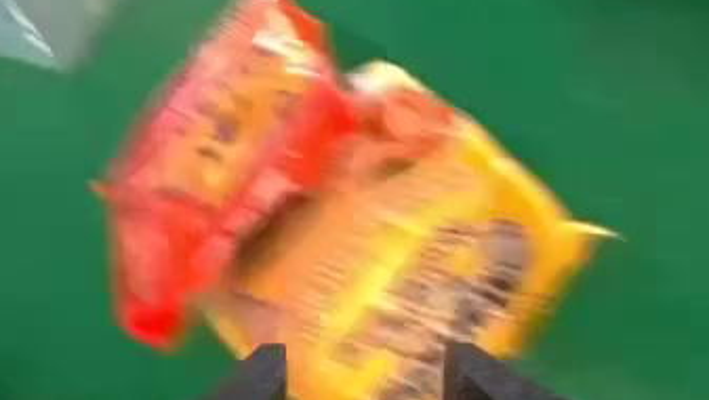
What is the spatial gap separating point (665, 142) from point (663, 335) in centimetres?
7.0

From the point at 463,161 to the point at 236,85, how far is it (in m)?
0.094

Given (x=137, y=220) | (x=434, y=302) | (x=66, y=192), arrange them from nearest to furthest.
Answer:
1. (x=434, y=302)
2. (x=137, y=220)
3. (x=66, y=192)

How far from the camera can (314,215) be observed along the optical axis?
25.9 cm

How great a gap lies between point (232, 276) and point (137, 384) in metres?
0.108

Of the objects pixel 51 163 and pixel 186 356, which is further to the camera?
pixel 51 163

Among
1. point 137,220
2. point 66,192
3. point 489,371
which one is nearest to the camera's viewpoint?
point 489,371

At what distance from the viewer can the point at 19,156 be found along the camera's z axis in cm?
39.2

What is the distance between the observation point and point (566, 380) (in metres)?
0.257

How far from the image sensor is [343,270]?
253 millimetres

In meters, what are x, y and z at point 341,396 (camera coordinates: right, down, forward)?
(-0.005, 0.074, 0.254)

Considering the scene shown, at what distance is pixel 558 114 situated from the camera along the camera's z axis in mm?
272

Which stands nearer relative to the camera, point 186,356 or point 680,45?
point 680,45

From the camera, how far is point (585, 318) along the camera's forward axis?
25.8cm

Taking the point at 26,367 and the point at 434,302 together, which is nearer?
the point at 434,302

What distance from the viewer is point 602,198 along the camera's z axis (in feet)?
0.857

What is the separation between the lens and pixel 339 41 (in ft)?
1.035

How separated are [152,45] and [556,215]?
23.1cm

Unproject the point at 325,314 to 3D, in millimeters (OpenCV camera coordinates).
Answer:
(-11, 43, 255)

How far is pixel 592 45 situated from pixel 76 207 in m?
0.269

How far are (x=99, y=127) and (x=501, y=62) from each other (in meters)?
0.215

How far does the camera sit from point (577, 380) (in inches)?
10.07

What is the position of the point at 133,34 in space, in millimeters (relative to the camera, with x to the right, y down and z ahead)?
(-118, -87, 367)
